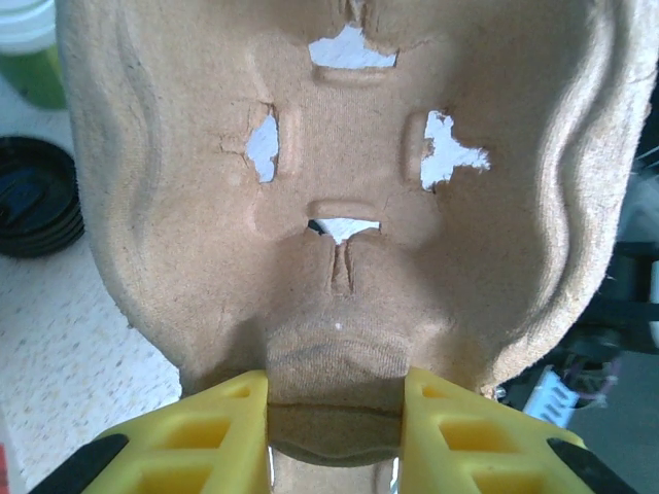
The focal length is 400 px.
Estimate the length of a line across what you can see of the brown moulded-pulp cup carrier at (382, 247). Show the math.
Real size ≈ 10.2 cm
Endpoints: (92, 247), (612, 247)
Size in the image = 612 − 92 = 520 px
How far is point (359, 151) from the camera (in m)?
0.11
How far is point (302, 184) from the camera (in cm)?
11.2
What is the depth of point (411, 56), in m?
0.10
